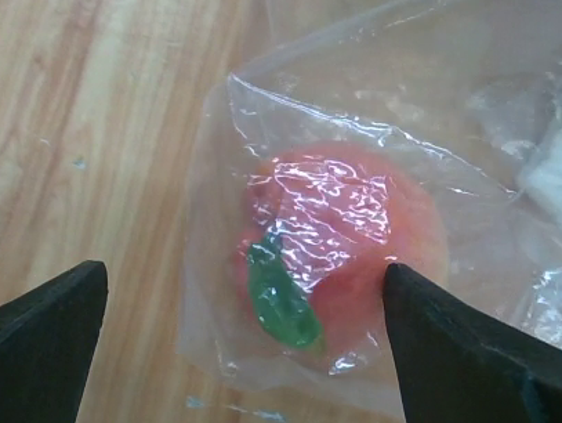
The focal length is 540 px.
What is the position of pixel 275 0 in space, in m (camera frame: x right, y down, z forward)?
(-0.002, -0.083, 0.210)

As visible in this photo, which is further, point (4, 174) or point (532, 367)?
point (4, 174)

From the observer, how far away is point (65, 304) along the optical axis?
118 millimetres

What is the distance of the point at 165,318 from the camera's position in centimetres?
20.8

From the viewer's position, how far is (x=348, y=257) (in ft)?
0.49

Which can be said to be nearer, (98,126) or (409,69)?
(98,126)

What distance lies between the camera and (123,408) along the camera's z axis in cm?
20.6

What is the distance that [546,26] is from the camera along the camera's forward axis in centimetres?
23.7

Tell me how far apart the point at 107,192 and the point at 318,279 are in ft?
0.31

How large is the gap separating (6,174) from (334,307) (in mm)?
128

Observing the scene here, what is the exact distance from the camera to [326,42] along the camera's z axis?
216mm

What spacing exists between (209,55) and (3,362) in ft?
0.48

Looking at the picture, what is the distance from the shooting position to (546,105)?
23.6cm

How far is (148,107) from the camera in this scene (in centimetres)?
20.2

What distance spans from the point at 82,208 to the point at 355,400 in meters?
0.14

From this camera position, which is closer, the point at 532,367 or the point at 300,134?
the point at 532,367

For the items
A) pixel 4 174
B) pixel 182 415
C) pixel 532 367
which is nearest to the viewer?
pixel 532 367

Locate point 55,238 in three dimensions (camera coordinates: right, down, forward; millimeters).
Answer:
(-84, 10, 197)

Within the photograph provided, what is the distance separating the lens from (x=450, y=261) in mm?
231

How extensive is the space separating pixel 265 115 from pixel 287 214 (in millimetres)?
71

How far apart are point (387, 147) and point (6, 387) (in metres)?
0.17

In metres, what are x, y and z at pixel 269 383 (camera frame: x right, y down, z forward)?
(-0.005, 0.070, 0.219)

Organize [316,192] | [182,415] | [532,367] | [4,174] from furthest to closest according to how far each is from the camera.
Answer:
[182,415], [4,174], [316,192], [532,367]
